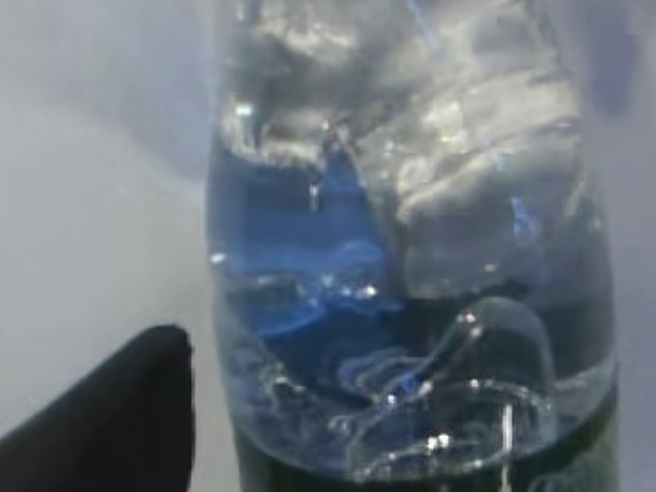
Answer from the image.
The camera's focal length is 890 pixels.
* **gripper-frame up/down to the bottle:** 1 centimeter up
